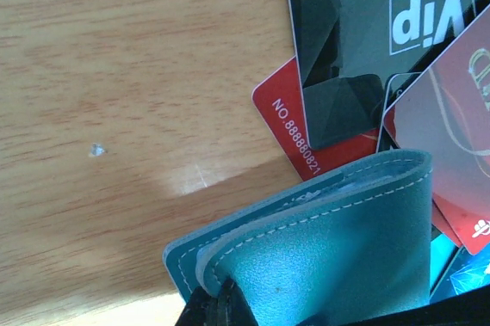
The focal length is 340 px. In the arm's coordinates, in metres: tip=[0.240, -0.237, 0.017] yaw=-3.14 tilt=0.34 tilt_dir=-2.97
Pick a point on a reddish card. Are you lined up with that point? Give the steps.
Reddish card: at (277, 97)
Going straight down, the gripper lands at: (206, 283)
Error right in the picture ≈ 0.019 m
Error up in the picture ≈ 0.055 m
Picture right, in the arm's axes = (cos(yaw), sin(yaw)) = (cos(-3.14), sin(-3.14)) = (-1.000, -0.002)
Picture up, in the arm's axes = (-sin(yaw), cos(yaw)) = (0.002, -1.000)
Move = error right × picture right + error up × picture up = 0.019 × (-1.000, -0.002) + 0.055 × (0.002, -1.000) = (-0.019, -0.055) m
Target = tip + move = (0.240, -0.237) + (-0.019, -0.055) = (0.221, -0.292) m
Length of the move = √((-0.019)² + (-0.055)²) = 0.058 m
Lined up (within 0.02 m)? 0.058 ≥ 0.02, so no
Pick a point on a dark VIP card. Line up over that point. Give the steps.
Dark VIP card: at (361, 33)
Going straight down, the gripper lands at: (206, 283)
Error right in the picture ≈ 0.041 m
Error up in the picture ≈ 0.071 m
Picture right, in the arm's axes = (cos(yaw), sin(yaw)) = (cos(-3.14), sin(-3.14)) = (-1.000, -0.002)
Picture up, in the arm's axes = (-sin(yaw), cos(yaw)) = (0.002, -1.000)
Move = error right × picture right + error up × picture up = 0.041 × (-1.000, -0.002) + 0.071 × (0.002, -1.000) = (-0.041, -0.071) m
Target = tip + move = (0.240, -0.237) + (-0.041, -0.071) = (0.199, -0.308) m
Length of the move = √((-0.041)² + (-0.071)²) = 0.082 m
Already lined up (within 0.02 m)? 0.082 ≥ 0.02, so no
